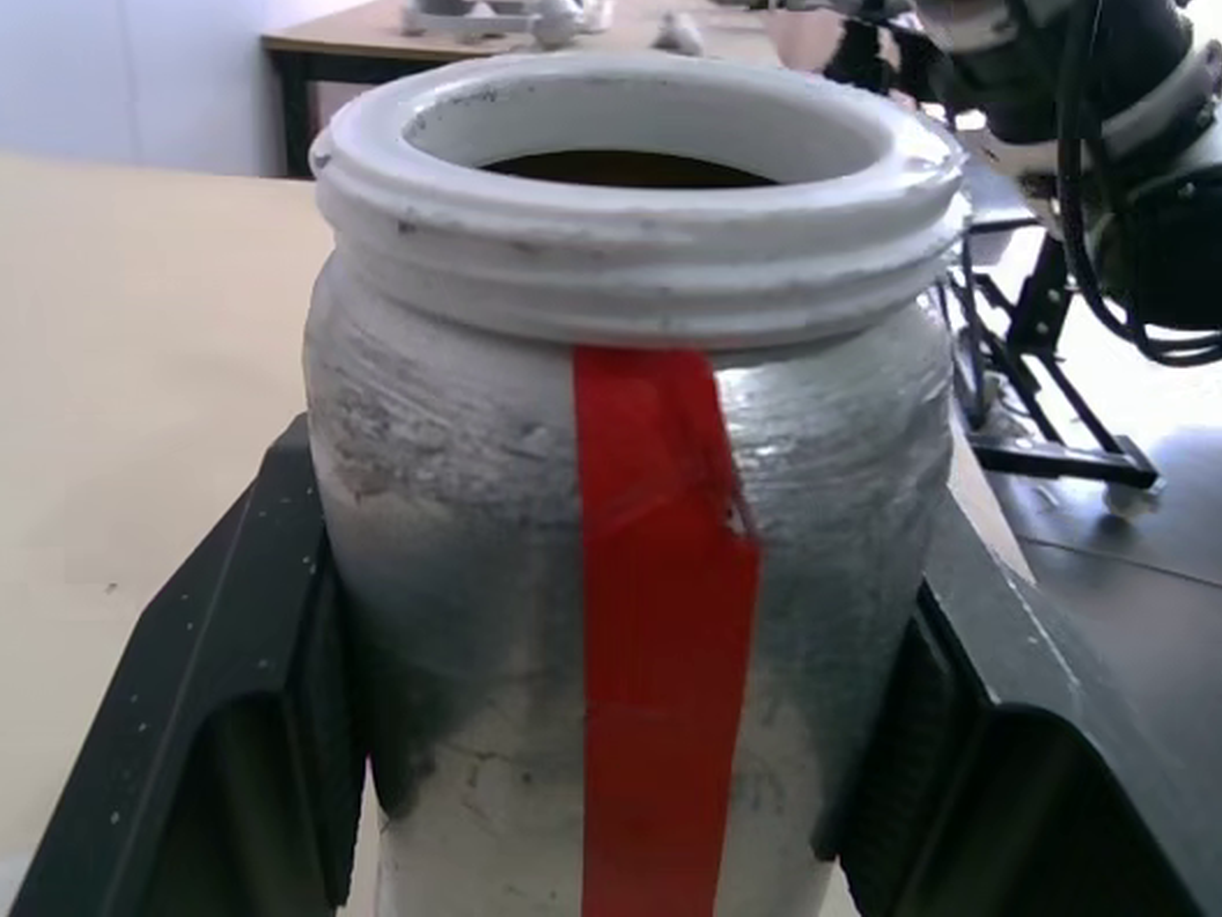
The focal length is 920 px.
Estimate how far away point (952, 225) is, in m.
0.058
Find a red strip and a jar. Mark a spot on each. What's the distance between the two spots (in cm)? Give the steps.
Red strip: at (672, 547), depth ≈ 5.4 cm
Jar: at (630, 431), depth ≈ 5.4 cm
Difference in the image plane ≈ 0.7 cm
Depth difference = 5.4 − 5.4 = 0.0 cm
Total distance = √(difference in the image plane² + depth difference²) = √(0.7² + 0.0²) = 0.7 cm
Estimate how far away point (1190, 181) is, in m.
0.285
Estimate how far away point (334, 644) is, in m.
0.066
